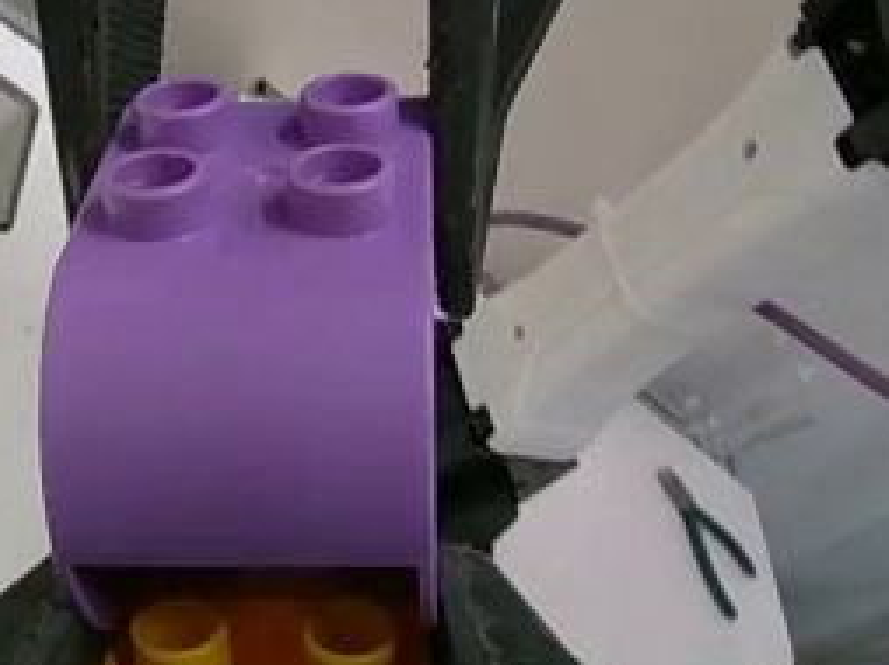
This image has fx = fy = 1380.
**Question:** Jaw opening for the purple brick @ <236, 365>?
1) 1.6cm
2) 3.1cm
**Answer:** 2

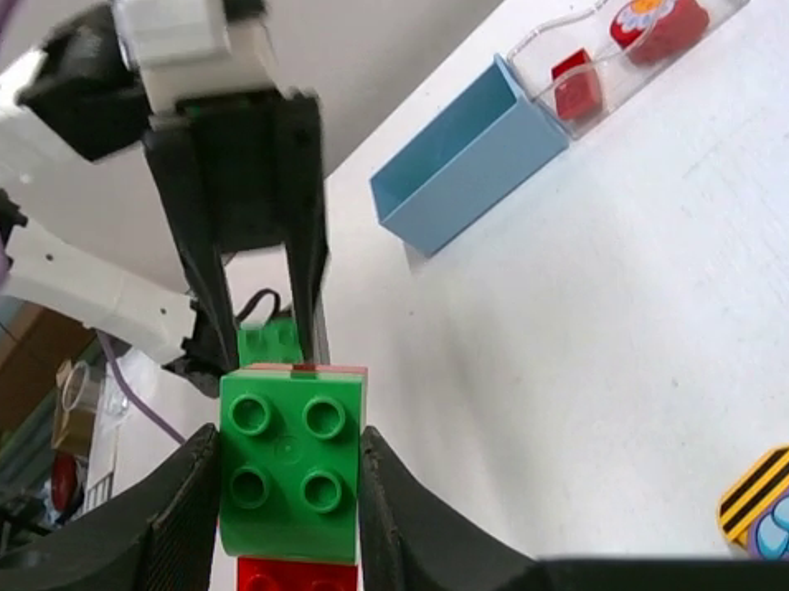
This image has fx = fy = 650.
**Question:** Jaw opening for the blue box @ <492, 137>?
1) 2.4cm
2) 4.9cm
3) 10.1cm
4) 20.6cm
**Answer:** 3

